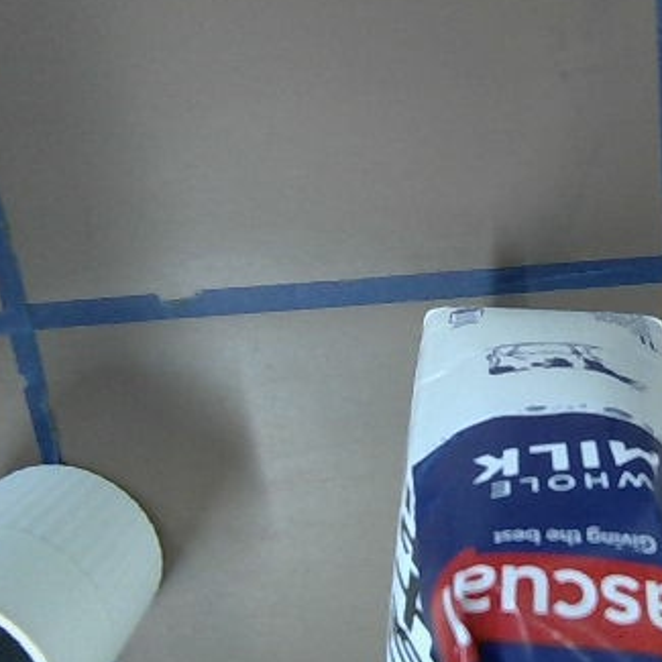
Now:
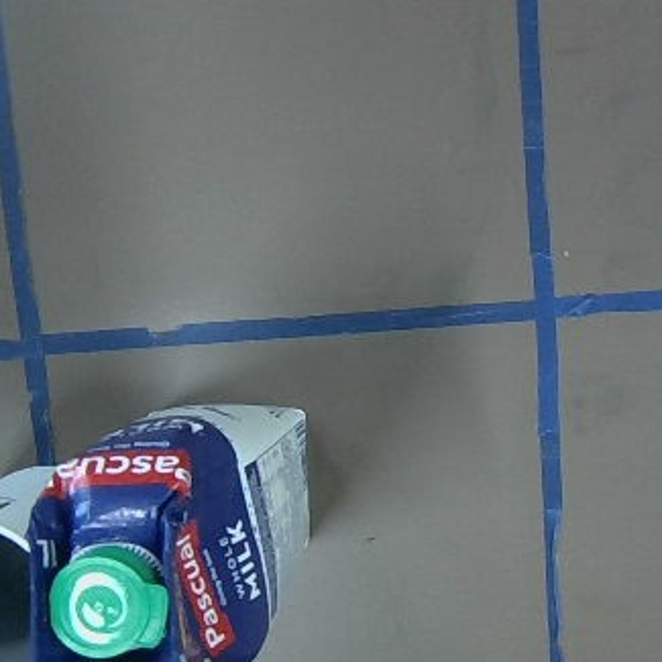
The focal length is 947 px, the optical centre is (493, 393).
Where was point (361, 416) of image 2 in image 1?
hidden
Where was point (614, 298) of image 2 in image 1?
out of view
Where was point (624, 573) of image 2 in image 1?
out of view
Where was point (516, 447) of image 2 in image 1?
hidden
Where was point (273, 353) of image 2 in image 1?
[320, 327]
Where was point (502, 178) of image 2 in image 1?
[626, 83]
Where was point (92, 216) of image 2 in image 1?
[75, 151]
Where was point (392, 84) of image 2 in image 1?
out of view
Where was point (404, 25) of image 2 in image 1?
out of view
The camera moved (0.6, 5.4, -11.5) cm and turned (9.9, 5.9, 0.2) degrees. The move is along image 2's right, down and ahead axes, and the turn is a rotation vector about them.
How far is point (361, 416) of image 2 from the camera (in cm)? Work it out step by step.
Same point in image 1: hidden, so can't triangulate
Depth ≈ 45.9 cm
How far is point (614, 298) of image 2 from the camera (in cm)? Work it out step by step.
Same point in image 1: out of view, so can't triangulate
Depth ≈ 45.8 cm
